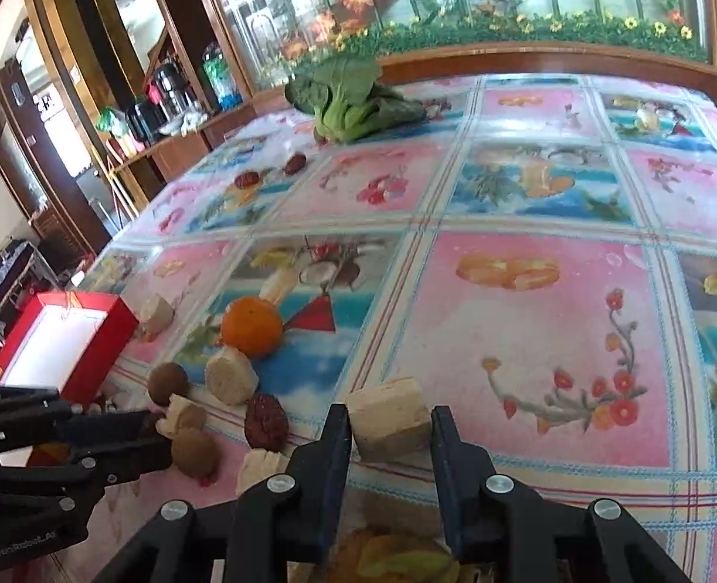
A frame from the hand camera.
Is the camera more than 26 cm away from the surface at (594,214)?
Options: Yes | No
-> No
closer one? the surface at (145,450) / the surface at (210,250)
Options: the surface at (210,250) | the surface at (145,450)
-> the surface at (145,450)
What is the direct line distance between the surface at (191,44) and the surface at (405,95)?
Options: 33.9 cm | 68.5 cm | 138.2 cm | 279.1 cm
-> 138.2 cm
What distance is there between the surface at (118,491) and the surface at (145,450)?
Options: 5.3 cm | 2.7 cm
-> 5.3 cm
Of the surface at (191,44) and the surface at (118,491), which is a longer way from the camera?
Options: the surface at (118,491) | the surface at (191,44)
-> the surface at (191,44)
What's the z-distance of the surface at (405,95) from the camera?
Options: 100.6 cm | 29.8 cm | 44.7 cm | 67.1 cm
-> 44.7 cm
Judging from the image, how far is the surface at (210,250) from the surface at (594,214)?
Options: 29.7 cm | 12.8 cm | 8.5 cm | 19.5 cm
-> 29.7 cm
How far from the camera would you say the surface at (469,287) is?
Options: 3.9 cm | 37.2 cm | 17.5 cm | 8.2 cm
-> 17.5 cm
